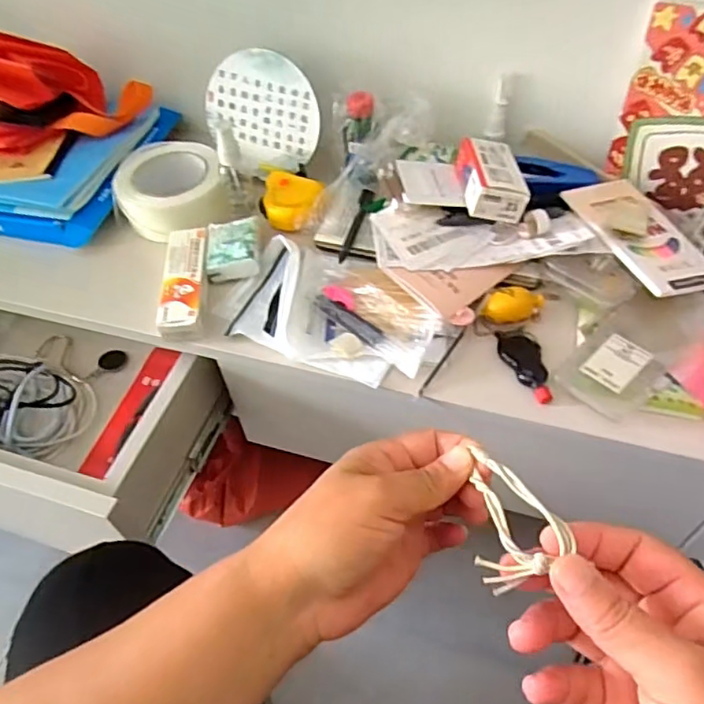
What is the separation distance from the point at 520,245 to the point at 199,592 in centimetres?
46.0

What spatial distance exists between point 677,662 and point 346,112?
597 mm

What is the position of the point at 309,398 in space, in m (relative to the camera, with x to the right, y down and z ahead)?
(-0.052, 0.058, 0.740)

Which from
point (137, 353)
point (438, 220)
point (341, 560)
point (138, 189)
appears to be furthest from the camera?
point (137, 353)

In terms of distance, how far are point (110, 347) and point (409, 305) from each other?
42.4 cm

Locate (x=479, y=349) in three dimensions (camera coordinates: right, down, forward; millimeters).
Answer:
(120, -3, 561)

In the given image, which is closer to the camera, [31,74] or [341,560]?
[341,560]

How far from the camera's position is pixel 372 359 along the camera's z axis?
21.87 inches

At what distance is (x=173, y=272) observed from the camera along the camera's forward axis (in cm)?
62.0

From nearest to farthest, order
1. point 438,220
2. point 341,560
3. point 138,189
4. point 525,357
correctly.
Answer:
point 341,560, point 525,357, point 438,220, point 138,189

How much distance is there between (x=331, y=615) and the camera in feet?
0.927

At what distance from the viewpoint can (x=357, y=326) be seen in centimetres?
57.0

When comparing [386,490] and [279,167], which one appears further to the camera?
[279,167]

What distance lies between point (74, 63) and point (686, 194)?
2.442ft

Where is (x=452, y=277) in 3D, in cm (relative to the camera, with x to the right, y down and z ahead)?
(9.7, -7.2, 57.7)

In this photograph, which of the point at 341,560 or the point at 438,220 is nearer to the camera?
the point at 341,560

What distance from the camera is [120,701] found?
25.3cm

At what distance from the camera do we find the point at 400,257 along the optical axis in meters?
0.579

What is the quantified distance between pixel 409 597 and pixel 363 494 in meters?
0.637

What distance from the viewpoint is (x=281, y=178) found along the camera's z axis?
2.299 ft

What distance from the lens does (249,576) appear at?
0.272m

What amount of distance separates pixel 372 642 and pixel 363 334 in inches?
19.06

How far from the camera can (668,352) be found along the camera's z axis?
543 mm
